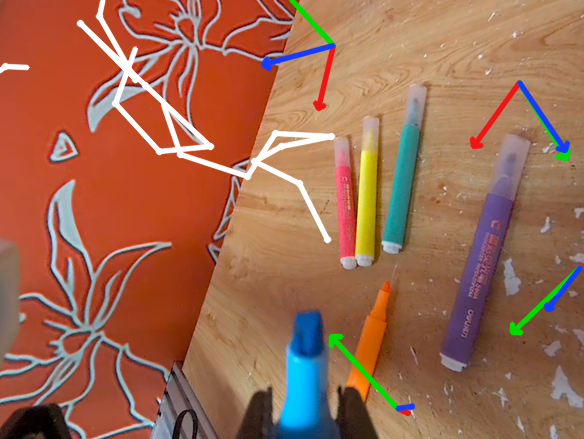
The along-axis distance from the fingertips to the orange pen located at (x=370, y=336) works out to 5.9in.
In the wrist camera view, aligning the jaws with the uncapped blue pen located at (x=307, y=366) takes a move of 0.0in to the right and 1.0in up.
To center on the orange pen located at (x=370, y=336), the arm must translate right.
